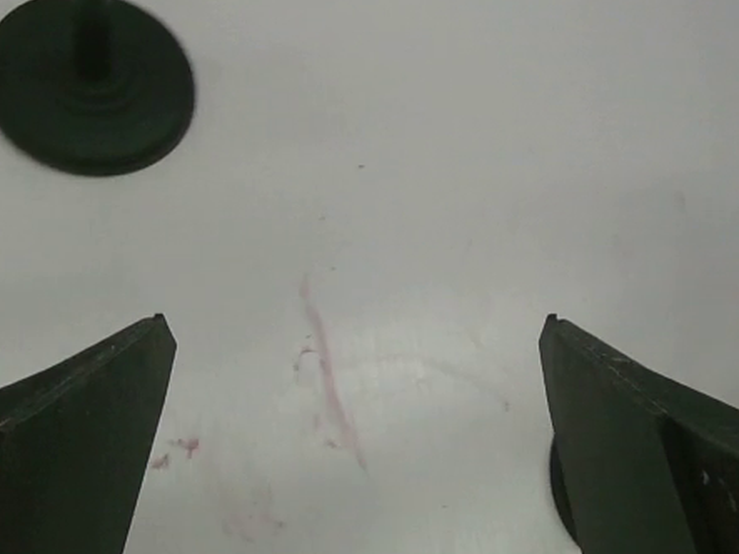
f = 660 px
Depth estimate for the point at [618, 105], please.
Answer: About 51.2cm.
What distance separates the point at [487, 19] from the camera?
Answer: About 48.8cm.
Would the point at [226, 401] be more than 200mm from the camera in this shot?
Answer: Yes.
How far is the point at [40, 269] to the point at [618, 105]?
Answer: About 42.8cm.
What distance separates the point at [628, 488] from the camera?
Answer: About 9.9cm.
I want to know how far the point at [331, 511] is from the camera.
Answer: About 34.4cm.
